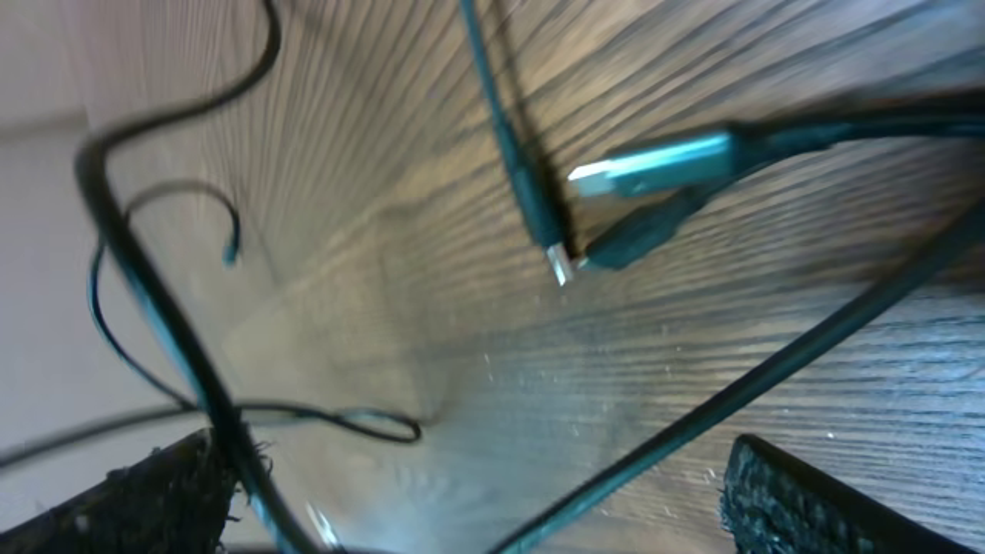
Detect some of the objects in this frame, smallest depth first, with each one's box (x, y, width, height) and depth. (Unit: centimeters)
- black cable: [492, 200, 493, 352], 8.6 cm
- black cable: [459, 0, 114, 286], 15.1 cm
- black cable: [88, 180, 154, 228], 45.8 cm

